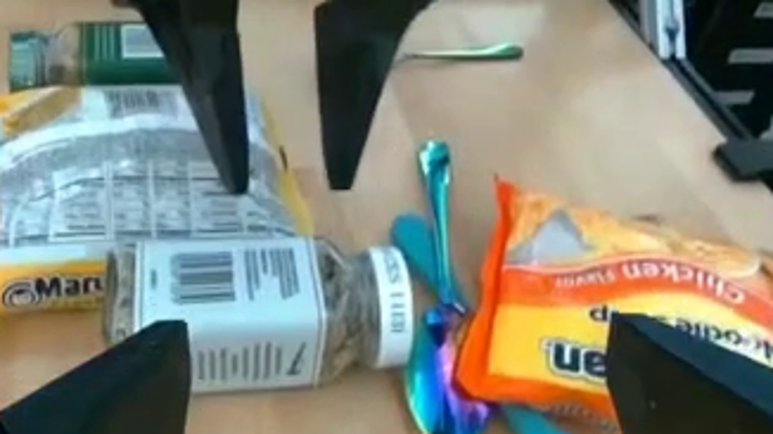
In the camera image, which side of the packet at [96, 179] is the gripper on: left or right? Right
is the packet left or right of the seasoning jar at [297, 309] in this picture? Left
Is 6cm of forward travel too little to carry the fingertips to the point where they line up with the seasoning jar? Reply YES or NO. YES
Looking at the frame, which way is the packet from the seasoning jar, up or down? Up
